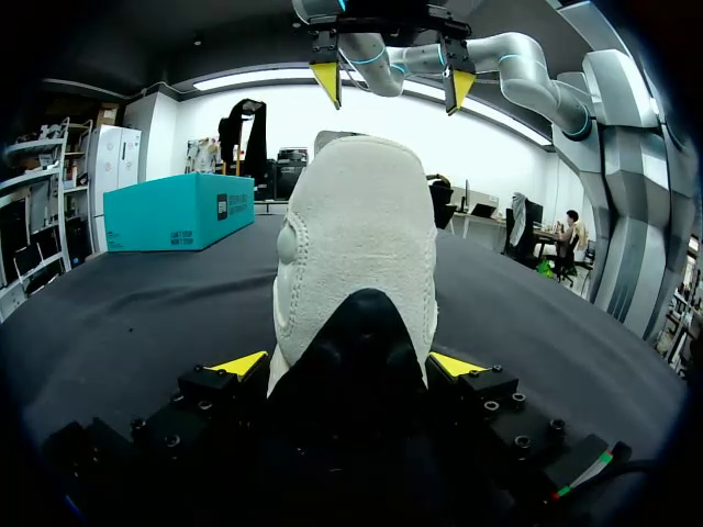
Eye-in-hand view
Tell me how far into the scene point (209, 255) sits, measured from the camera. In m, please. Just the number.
0.33
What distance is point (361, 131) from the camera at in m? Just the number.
2.81
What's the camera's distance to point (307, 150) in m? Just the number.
2.53
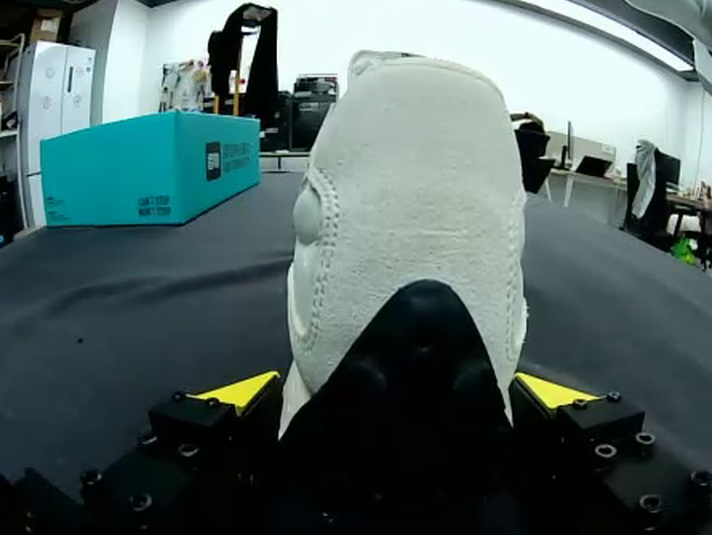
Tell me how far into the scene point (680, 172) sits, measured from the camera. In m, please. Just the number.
2.83
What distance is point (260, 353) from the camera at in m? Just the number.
0.16
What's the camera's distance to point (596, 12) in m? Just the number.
1.99
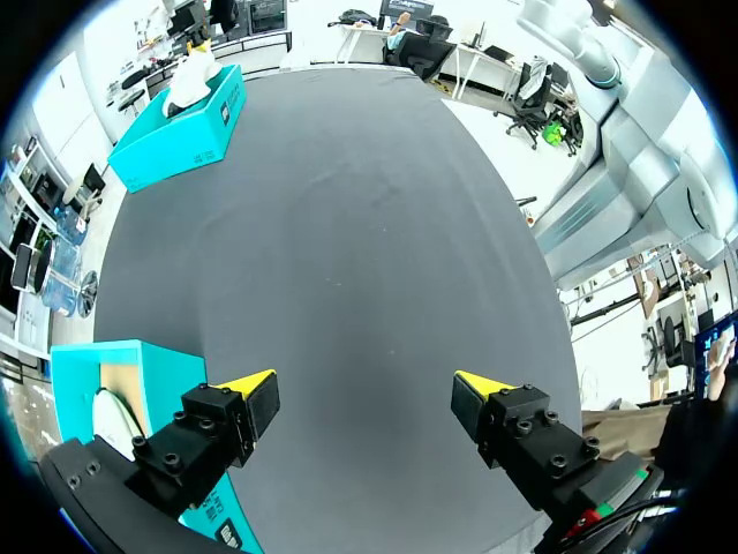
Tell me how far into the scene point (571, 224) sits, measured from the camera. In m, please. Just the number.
0.53
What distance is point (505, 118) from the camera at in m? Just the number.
2.29
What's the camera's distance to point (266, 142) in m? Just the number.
0.46
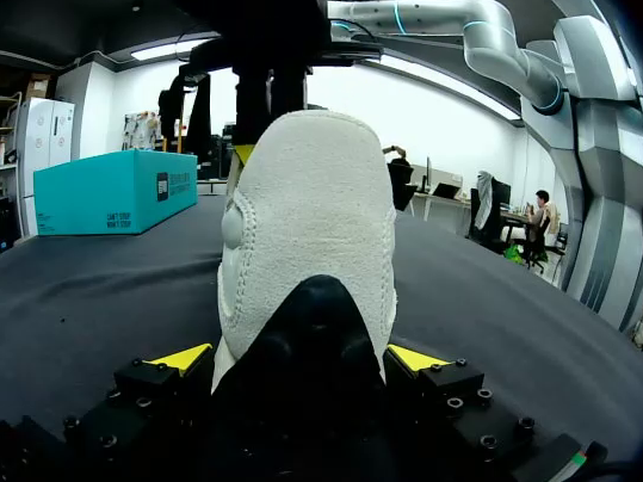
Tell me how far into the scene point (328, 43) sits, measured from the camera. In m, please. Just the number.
0.12
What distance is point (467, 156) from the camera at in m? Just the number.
3.44
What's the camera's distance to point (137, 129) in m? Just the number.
2.53
